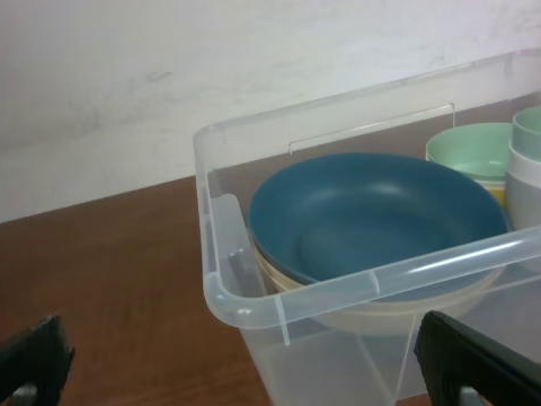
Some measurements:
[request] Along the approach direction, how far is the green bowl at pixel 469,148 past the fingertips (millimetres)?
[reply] 329 millimetres
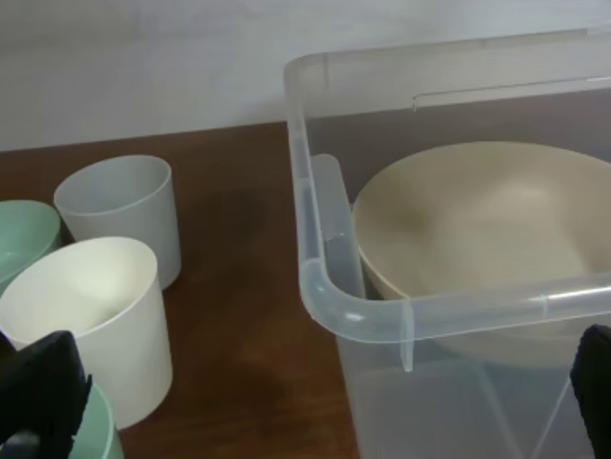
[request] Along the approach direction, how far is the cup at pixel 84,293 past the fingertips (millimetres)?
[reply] 162 millimetres
